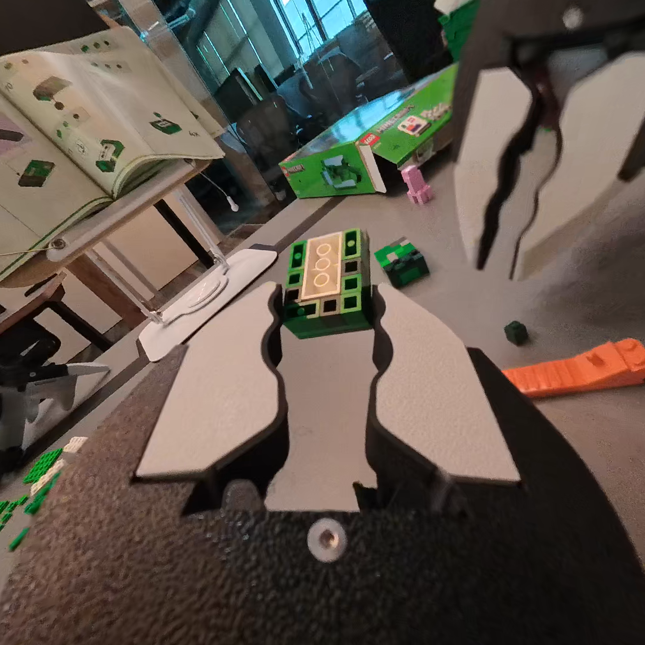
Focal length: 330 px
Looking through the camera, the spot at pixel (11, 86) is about 14 in away.
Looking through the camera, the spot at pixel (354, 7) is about 165 in away.
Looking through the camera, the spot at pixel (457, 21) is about 21 in away.
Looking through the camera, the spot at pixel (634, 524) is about 4 in away.
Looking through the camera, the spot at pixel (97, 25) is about 16 in away.
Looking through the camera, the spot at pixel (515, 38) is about 5 in away.
